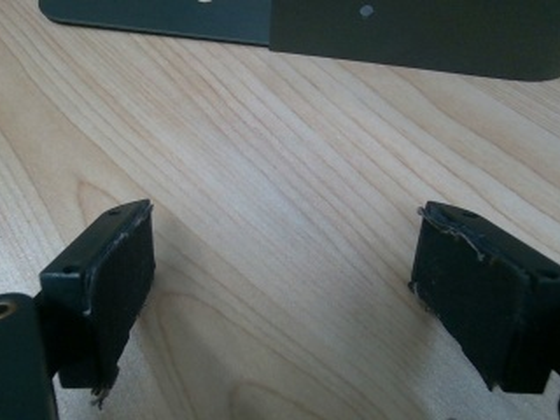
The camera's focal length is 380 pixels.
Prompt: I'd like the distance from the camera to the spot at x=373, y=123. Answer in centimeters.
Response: 13.4 cm

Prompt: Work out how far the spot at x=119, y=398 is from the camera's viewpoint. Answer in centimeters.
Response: 8.7 cm

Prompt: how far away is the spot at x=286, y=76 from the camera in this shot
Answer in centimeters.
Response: 14.3 cm

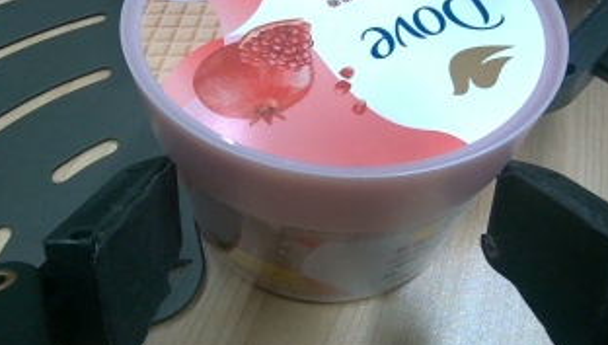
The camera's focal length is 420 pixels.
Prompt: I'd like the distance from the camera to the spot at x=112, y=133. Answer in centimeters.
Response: 16.0 cm

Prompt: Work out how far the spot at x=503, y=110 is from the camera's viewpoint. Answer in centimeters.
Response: 7.3 cm

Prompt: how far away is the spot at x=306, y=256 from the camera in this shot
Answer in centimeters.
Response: 8.8 cm

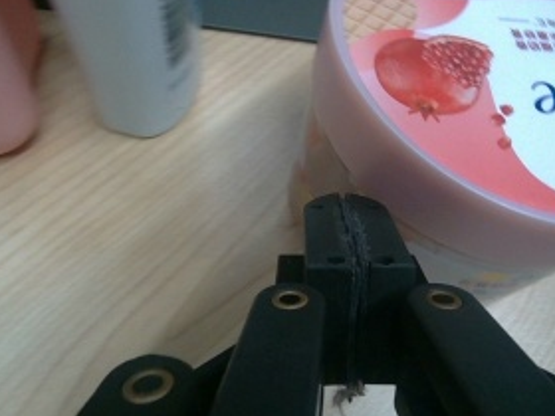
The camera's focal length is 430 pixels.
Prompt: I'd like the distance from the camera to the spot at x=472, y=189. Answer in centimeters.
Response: 8.6 cm

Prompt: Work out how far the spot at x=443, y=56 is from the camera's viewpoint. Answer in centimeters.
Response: 10.1 cm

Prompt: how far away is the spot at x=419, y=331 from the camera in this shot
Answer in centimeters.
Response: 6.6 cm

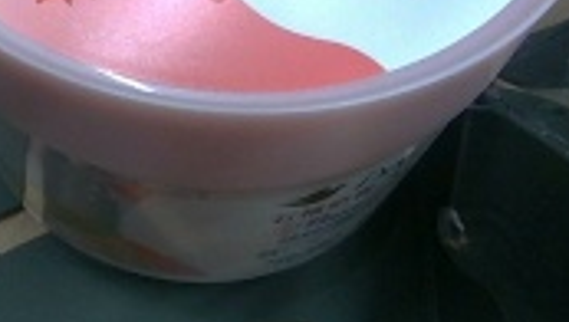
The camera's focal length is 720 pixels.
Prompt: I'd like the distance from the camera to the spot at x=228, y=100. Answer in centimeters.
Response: 6.5 cm

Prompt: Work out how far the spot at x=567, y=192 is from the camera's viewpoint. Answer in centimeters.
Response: 8.2 cm

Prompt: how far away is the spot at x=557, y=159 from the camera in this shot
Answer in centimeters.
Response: 8.3 cm

